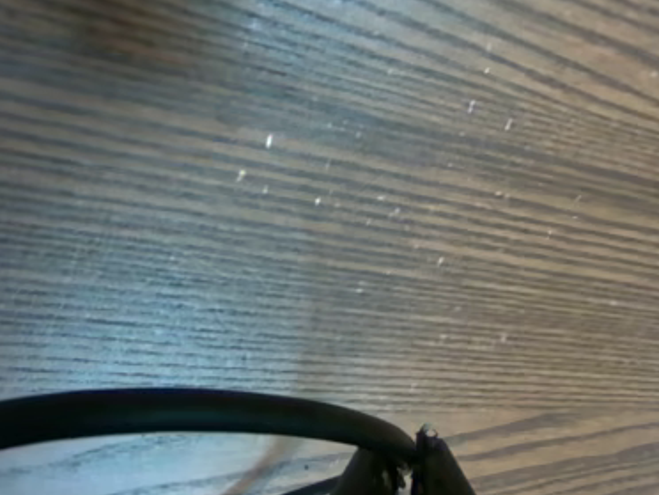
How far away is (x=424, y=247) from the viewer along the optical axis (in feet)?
0.536

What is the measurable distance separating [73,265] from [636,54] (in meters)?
0.159

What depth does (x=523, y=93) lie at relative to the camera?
0.152 meters

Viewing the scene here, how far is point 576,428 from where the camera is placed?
0.206 meters

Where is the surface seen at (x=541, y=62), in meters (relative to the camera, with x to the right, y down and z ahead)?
(0.057, -0.050, 0.150)

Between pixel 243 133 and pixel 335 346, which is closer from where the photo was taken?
pixel 243 133

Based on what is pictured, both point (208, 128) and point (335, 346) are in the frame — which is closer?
point (208, 128)

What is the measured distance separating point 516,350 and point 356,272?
0.214ft

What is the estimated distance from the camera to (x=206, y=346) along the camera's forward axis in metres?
0.161

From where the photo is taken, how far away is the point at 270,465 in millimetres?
181

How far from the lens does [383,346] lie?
0.173 m

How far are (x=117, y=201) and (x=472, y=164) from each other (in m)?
0.090

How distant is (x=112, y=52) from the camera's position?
5.13 inches

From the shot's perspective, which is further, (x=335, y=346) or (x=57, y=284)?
(x=335, y=346)

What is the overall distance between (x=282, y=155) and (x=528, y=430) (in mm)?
134

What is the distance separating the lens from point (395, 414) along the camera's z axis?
18.4 centimetres

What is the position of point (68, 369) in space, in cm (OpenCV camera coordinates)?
(-6.5, 3.1, 15.5)

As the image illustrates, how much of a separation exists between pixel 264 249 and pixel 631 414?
16.0cm

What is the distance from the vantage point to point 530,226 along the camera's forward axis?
16.8 centimetres

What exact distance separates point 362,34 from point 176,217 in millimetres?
63

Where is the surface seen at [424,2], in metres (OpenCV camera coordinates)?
(0.023, -0.059, 0.138)
